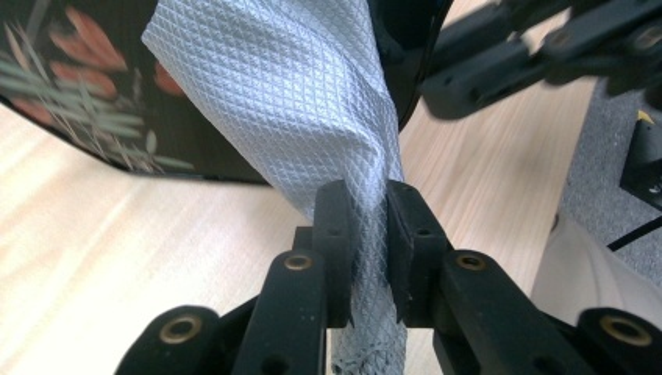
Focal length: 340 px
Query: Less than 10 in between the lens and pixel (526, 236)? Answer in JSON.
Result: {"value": true}
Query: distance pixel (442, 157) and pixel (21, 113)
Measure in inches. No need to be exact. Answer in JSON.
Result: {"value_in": 9}
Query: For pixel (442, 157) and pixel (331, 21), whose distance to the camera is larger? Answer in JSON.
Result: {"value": "pixel (442, 157)"}
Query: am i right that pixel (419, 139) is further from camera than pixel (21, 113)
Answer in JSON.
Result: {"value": true}
